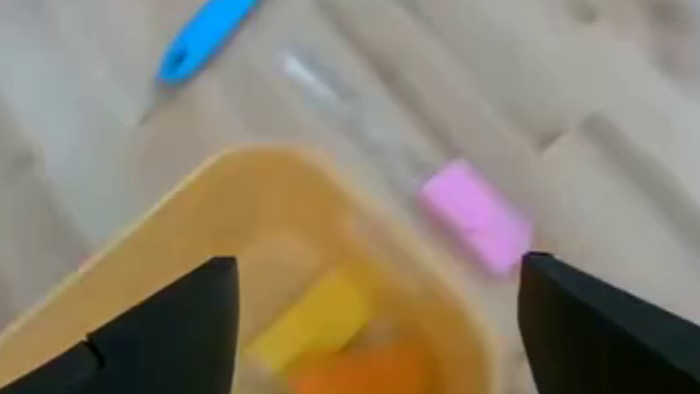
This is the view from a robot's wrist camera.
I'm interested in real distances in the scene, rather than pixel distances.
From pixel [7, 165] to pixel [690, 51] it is 38.9cm.
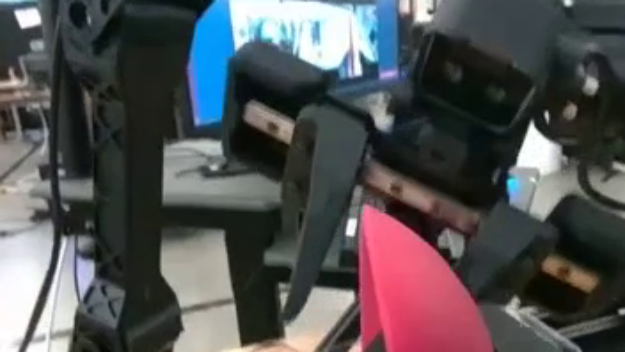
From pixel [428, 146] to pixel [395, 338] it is 18.2cm.
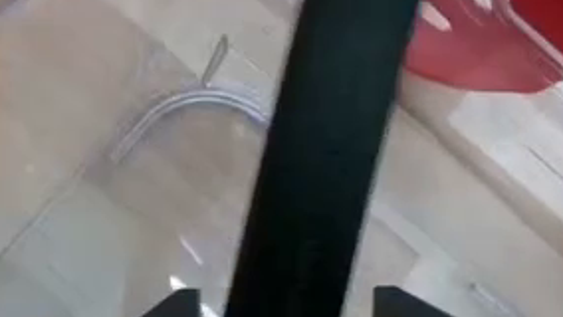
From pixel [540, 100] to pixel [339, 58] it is 16.7cm.
